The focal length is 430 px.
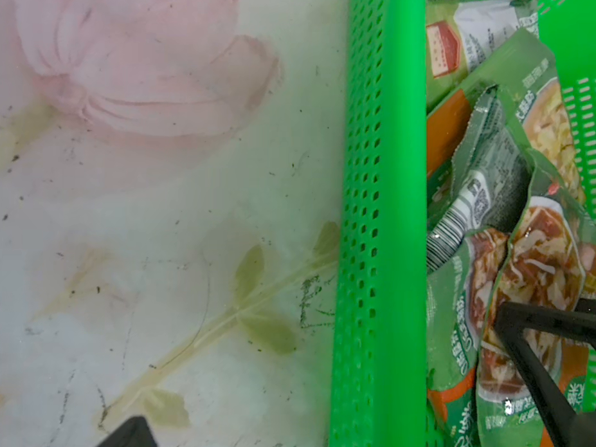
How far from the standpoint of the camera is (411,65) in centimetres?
13.7

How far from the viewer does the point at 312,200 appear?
0.226 metres

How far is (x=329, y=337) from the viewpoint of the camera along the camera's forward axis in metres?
0.221

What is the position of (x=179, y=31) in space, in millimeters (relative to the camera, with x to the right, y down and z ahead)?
(-54, -85, 210)

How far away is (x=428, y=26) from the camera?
0.192 metres

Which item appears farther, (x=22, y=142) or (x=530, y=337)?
(x=530, y=337)

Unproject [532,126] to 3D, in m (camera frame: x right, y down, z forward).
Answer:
(0.124, -0.048, 0.210)

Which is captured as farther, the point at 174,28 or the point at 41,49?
the point at 174,28

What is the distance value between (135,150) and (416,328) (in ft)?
0.449

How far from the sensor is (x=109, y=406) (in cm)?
17.7

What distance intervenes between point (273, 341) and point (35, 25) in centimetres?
15.7

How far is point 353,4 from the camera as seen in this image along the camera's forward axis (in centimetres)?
24.0

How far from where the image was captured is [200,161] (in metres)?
0.204

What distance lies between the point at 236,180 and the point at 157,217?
3.8 cm

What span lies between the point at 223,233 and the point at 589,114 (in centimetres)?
28.9

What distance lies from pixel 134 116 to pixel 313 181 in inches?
3.42

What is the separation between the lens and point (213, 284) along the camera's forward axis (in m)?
0.199

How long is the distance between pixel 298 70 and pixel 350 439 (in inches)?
6.70

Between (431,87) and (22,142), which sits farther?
(431,87)

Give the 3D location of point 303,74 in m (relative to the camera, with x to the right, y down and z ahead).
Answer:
(0.004, -0.077, 0.236)

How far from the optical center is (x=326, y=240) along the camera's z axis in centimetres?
22.6
